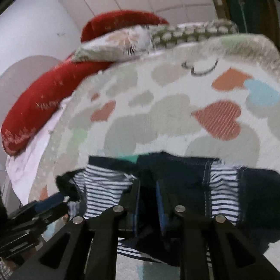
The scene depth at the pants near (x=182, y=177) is 0.15 m.
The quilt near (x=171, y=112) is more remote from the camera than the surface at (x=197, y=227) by 0.20 m.
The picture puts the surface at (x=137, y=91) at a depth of 0.35 m.
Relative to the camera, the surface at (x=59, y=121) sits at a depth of 0.48 m.
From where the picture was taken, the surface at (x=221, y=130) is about 0.19 m away.
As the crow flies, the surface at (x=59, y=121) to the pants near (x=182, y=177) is 0.53 m.
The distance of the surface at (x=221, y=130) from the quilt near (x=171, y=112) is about 0.10 m.
